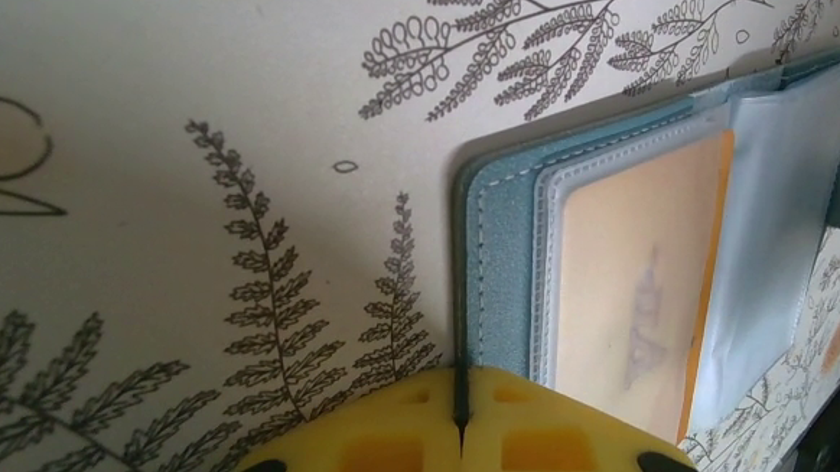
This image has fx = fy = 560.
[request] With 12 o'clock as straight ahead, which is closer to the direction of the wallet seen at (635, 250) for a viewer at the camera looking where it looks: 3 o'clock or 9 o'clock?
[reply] 3 o'clock
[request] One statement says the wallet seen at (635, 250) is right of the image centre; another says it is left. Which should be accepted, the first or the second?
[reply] the first
